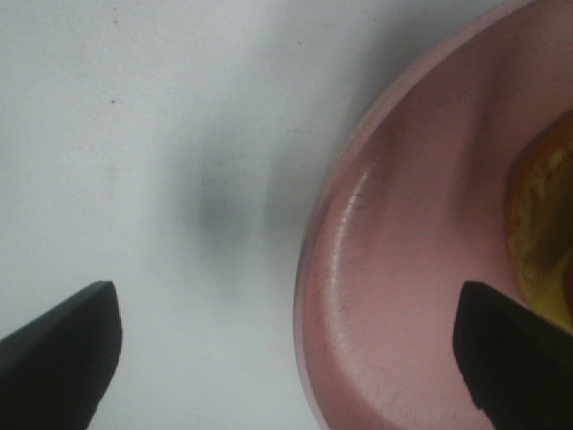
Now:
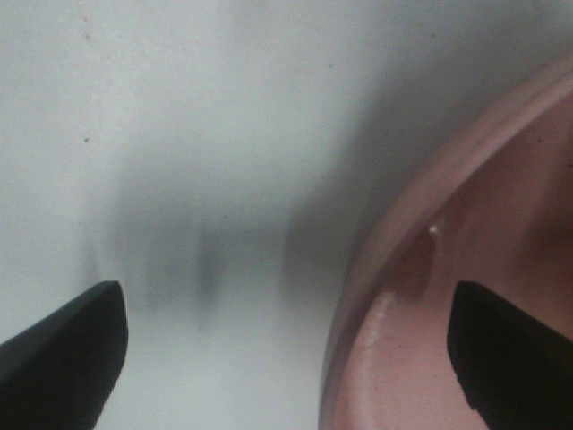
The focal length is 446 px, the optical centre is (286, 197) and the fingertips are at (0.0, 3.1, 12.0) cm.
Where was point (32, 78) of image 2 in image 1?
[72, 54]
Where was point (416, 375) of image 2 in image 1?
[376, 296]
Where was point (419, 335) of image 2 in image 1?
[376, 259]
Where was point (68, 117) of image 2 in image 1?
[99, 84]
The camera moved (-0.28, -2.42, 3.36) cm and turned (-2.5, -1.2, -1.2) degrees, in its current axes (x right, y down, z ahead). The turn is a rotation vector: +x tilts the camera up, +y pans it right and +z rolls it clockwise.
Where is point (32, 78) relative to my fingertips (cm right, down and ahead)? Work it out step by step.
Same point in image 1: (72, 54)
Lens distortion: small
Without the rotation = (72, 54) rotated by (2.5, 1.2, 1.2) degrees = (83, 29)
Disparity in x = 83 - 32 = 51 px
Pixels from centre = 83 - 286 = -203 px
Depth = (focal length × move right - pixels from centre × move ahead) / disparity = (446 × (-0.28) - (-203) × 3.36) / 51 = (-124.88 - (-682.08)) / 51 = 557.2 / 51 = 10.9 cm
Right of the camera = (x - centre x) × depth / focal length = (32 - 286) × 10.9 / 446 = -6.2 cm
Down from the camera = (y - centre y) × depth / focal length = (78 - 197) × 10.9 / 446 = -2.9 cm
From the fingertips = (right, down, depth) - fingertips = (-6.2, -2.9, 10.9) - (0.0, 3.1, 12.0) = (-6.2, -6.0, -1.1) cm
Between the fingers? no
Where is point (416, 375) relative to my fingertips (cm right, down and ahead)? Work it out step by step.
Same point in image 1: (376, 296)
Lens distortion: small
Without the rotation = (376, 296) rotated by (2.5, 1.2, 1.2) degrees = (383, 278)
Disparity in y = 278 - 375 = -97 px
Pixels from centre = 278 - 197 = 81 px
Depth = (focal length × move down - pixels from centre × move ahead) / disparity = (446 × (-2.42) - 81 × 3.36) / (-97) = (-1079.32 - 272.16) / (-97) = -1351.48 / (-97) = 13.9 cm
Right of the camera = (x - centre x) × depth / focal length = (416 - 286) × 13.9 / 446 = 4.1 cm
Down from the camera = (y - centre y) × depth / focal length = (375 - 197) × 13.9 / 446 = 5.5 cm
From the fingertips = (right, down, depth) - fingertips = (4.1, 5.5, 13.9) - (0.0, 3.1, 12.0) = (4.1, 2.4, 1.9) cm
Between the fingers? no
